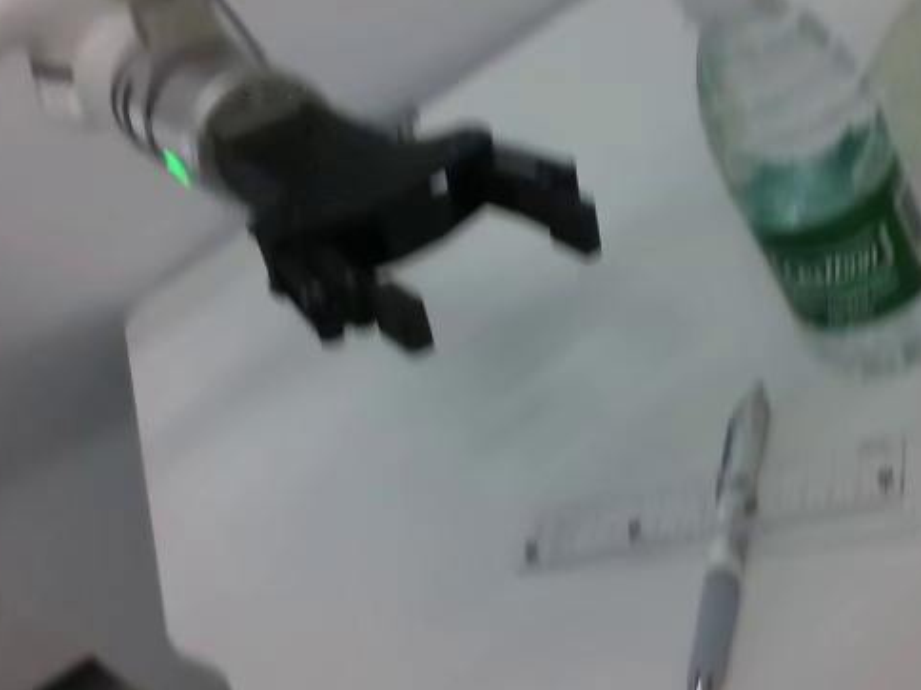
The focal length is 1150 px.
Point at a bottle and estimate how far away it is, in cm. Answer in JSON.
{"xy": [794, 116], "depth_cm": 38.1}
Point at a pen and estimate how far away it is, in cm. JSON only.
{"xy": [752, 419], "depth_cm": 44.8}
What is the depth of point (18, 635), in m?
1.660
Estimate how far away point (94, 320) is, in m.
0.860
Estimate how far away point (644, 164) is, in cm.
66.2
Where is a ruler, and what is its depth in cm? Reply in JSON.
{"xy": [861, 478], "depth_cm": 40.8}
